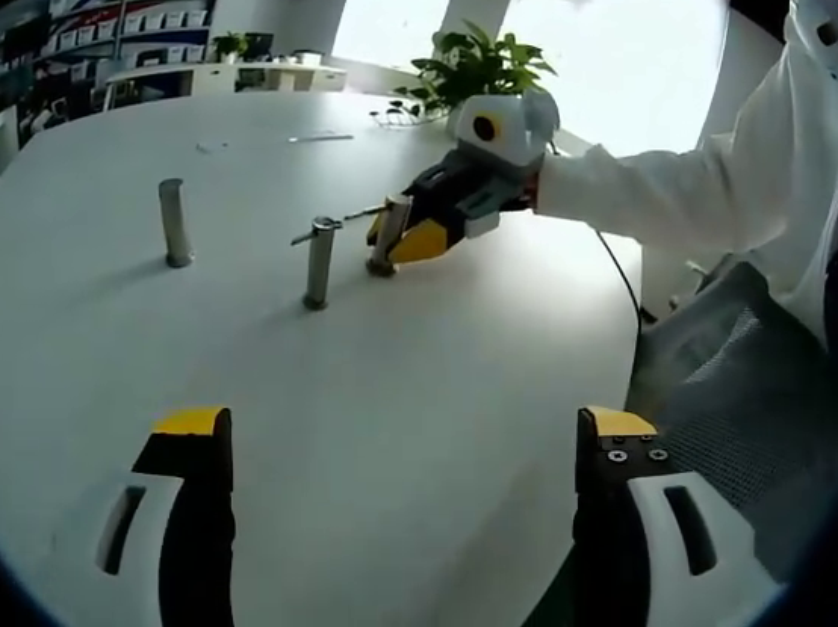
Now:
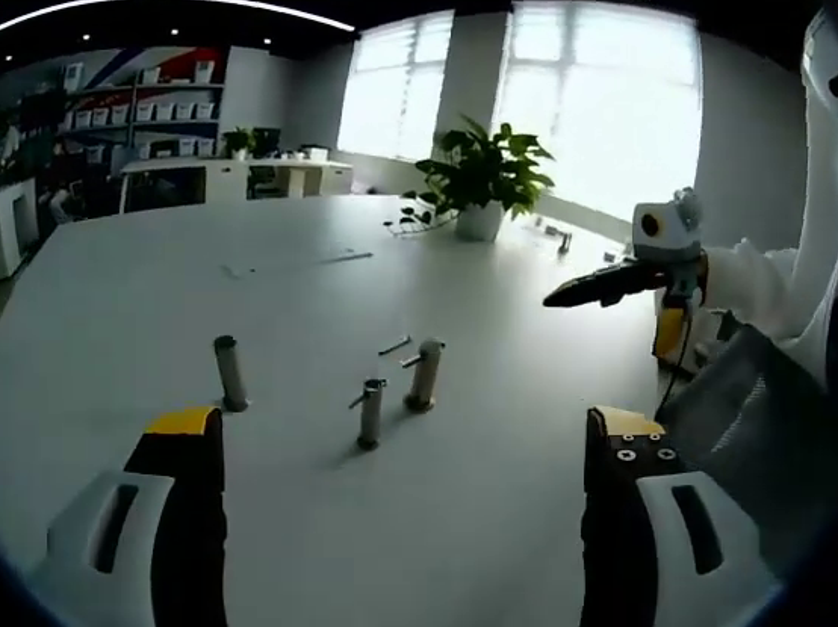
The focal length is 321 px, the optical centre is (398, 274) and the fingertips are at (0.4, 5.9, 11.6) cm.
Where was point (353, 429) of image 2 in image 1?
[299, 286]
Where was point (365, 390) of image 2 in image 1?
[314, 227]
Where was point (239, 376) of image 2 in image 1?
[184, 226]
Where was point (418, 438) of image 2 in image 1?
[375, 304]
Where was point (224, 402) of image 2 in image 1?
[167, 259]
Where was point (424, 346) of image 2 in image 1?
[392, 197]
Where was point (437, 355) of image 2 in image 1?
[405, 208]
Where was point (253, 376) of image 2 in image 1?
[199, 236]
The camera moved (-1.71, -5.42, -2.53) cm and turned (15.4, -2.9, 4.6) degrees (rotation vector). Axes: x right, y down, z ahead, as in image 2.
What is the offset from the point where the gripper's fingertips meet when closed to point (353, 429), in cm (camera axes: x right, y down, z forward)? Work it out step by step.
In image 1: (299, 286)
Lens distortion: too large to triangulate
Depth ~ 24.4 cm
Right of the camera ~ -3.8 cm
Down from the camera ~ 13.0 cm
From the fingertips = (right, down, depth) - fingertips = (-3.8, 13.0, 24.4) - (0.4, 5.9, 11.6) = (-4.2, 7.1, 12.8) cm
Would the fingertips close on that exact spot? no
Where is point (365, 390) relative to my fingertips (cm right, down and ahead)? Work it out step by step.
In image 1: (314, 227)
Lens distortion: too large to triangulate
Depth ~ 20.8 cm
Right of the camera ~ -2.3 cm
Down from the camera ~ 7.9 cm
From the fingertips = (right, down, depth) - fingertips = (-2.3, 7.9, 20.8) - (0.4, 5.9, 11.6) = (-2.7, 2.0, 9.2) cm
Would the fingertips close on that exact spot? no
